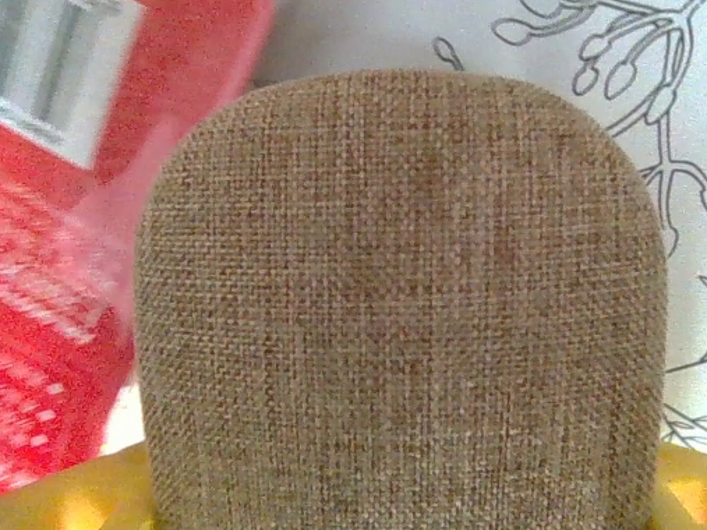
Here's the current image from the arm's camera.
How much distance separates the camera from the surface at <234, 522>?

65 millimetres

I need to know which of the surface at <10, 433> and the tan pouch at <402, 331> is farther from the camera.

The surface at <10, 433>

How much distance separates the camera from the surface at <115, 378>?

101 millimetres

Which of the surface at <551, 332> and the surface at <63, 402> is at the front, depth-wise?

The surface at <551, 332>

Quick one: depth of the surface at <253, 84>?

88 millimetres

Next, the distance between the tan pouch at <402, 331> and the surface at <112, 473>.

47 millimetres

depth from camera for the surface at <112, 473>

78 millimetres

